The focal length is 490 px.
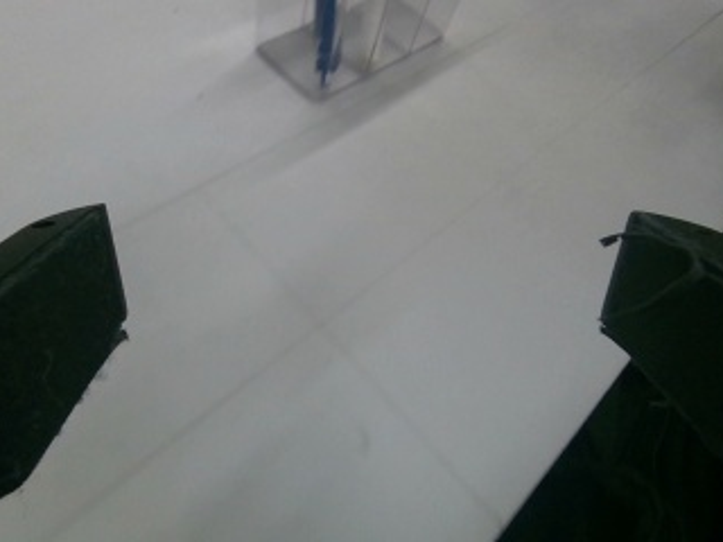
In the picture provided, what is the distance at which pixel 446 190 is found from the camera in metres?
0.273

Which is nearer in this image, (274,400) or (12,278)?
(12,278)

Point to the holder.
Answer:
(349, 53)

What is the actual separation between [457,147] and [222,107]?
0.136 meters

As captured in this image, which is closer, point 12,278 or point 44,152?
point 12,278

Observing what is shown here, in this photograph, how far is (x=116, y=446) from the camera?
0.563 ft

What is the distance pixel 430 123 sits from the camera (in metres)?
0.298

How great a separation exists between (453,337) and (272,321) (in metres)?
0.083

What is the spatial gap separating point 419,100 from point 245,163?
12.1 centimetres

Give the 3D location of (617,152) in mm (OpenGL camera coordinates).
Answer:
(164, 76, -325)

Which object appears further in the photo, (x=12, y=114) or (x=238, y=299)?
(x=12, y=114)

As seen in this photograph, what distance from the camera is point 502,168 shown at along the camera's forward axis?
29.3 centimetres

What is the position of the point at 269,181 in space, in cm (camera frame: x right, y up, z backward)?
(-4.7, 4.6, -24.9)

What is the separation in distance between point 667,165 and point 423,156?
170 millimetres

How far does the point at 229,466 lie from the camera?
7.02 inches

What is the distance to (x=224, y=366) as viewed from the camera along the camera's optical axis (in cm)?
19.6

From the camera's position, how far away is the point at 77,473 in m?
0.164

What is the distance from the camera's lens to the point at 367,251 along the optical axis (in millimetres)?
241
